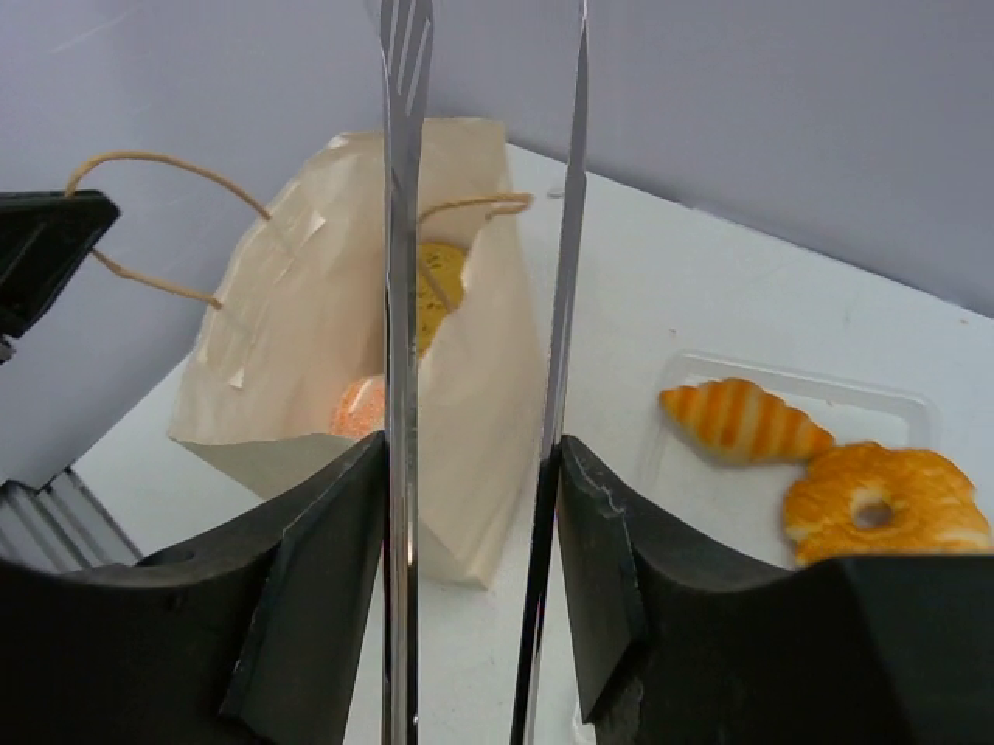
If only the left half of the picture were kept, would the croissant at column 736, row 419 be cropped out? yes
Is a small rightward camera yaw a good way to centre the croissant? yes
